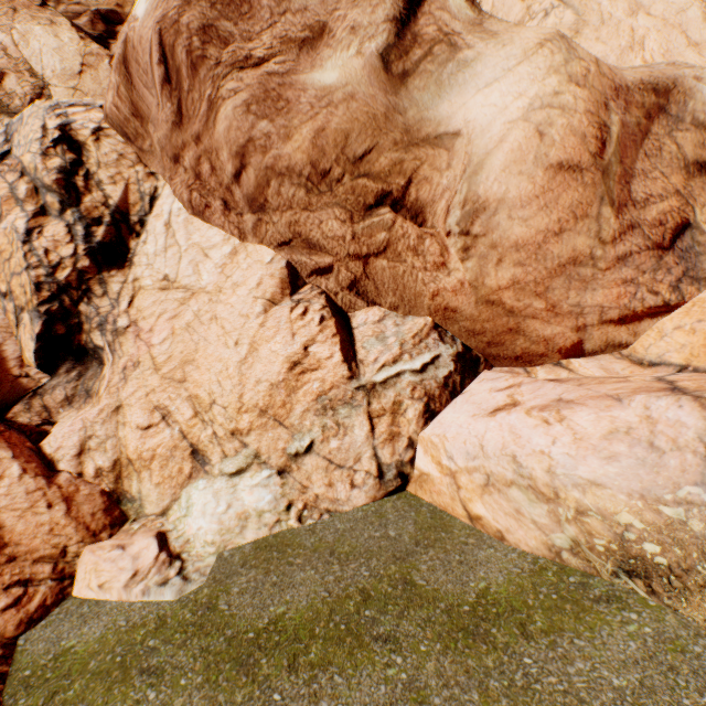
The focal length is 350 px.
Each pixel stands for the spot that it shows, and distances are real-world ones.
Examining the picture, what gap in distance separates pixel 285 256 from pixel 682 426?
8.97m

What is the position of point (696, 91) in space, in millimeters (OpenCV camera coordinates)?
(7734, -5897, 7945)

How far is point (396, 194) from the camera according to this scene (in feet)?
27.5

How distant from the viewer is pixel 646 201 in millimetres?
7609

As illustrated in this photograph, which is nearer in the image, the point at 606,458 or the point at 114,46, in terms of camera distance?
the point at 606,458

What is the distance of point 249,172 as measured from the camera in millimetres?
9391

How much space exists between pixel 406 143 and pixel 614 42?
7.95 meters

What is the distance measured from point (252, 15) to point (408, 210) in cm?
695

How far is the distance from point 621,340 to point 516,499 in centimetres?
514

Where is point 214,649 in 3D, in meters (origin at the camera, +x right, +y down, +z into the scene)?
(-1.84, 3.93, 4.69)

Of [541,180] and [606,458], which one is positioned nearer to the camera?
[606,458]

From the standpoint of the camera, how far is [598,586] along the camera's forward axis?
4.92 meters

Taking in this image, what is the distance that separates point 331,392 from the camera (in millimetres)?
7875

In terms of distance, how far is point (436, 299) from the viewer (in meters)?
8.84

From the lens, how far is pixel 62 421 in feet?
29.7

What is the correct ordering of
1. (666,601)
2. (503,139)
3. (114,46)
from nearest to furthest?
(666,601) < (503,139) < (114,46)

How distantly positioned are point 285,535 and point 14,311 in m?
10.2

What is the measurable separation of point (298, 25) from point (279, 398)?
31.8 ft

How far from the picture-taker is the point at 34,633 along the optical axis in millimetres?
5301

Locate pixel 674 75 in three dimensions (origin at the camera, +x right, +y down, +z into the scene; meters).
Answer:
(7.20, -6.21, 7.91)

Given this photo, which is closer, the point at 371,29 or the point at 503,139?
the point at 503,139

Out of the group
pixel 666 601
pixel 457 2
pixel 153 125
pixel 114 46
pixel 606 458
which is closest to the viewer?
pixel 666 601

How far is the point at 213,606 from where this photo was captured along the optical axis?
17.4ft
